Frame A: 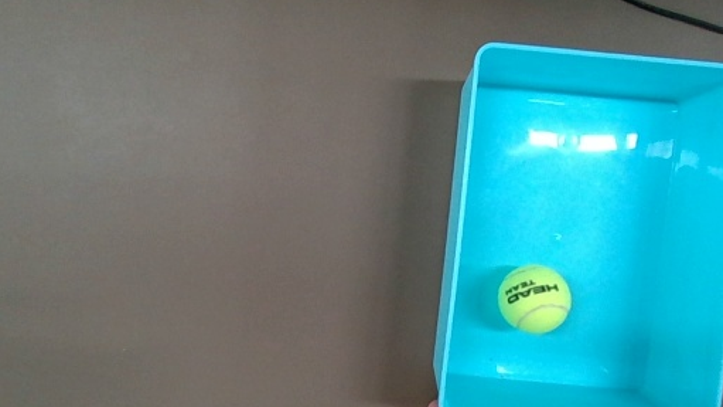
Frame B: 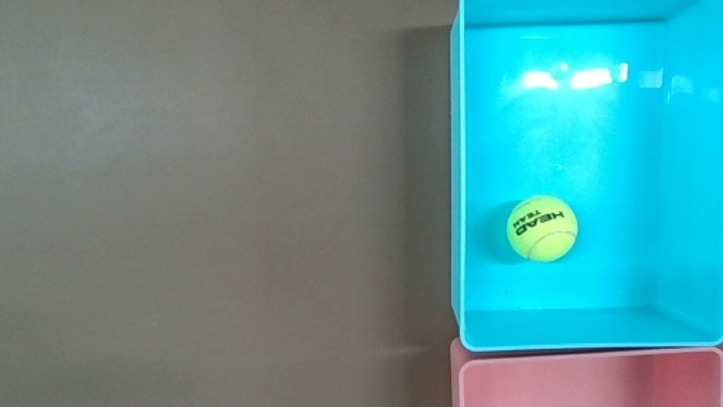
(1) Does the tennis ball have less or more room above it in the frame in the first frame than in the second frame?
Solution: More.
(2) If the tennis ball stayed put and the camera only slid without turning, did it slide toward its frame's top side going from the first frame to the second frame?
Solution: No.
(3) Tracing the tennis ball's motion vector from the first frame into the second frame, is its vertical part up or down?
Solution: Up.
